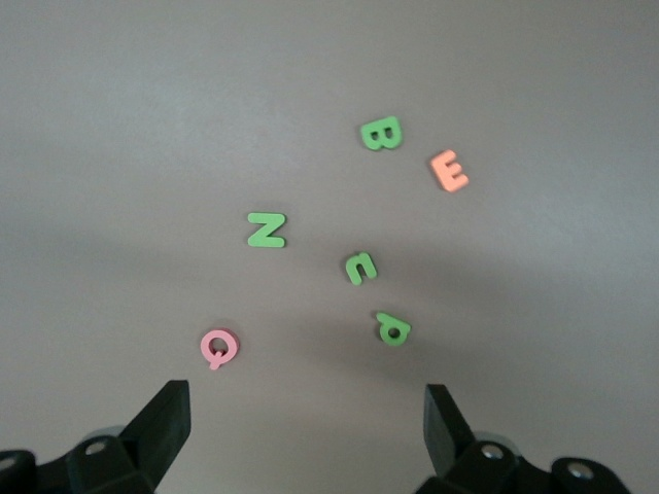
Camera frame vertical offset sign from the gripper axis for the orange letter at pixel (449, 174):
up
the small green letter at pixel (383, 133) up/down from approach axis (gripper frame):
up by 5.7 inches
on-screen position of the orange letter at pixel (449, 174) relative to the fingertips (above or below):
above
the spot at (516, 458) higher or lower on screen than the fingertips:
lower
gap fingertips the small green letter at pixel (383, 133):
9.5 inches
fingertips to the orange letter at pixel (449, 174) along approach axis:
7.3 inches
